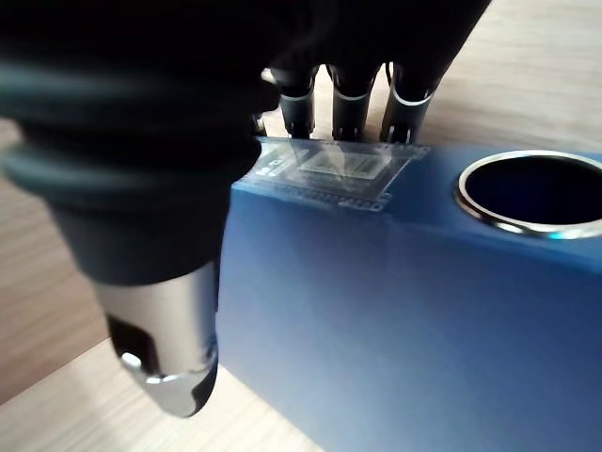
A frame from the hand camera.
what is distance of the point at (310, 34) to the camera
Report lengths in centimeters. Answer in a sentence.
Its depth is about 6.9cm.
What's the distance from my viewpoint to the point at (364, 195), in centimeters? Tell me briefly.
Somewhere near 9.0cm.
Is the gap between the camera and the point at (561, 430) smaller than 4cm? Reply YES or NO.
NO.
In the actual world, the point at (173, 391) is how far from the point at (561, 430), in centimeters? Tell me briefly.
Estimated: 10.3cm.
Distance from the point at (310, 34) to the point at (210, 251), in centimeters? Tell me briefly.
Best guess: 5.6cm.
I'd like the distance from the camera to the point at (501, 374). Report lengths in centimeters. Tell me briefly.
Somewhere near 7.8cm.
What's the depth of the point at (173, 391) in this frame, in centimeters? Answer in a sentence.
That's 8.1cm.
Find the distance between the point at (210, 251) and the camera. Report lengths in centimeters. Tell me briefly.
Roughly 7.0cm from the viewpoint.
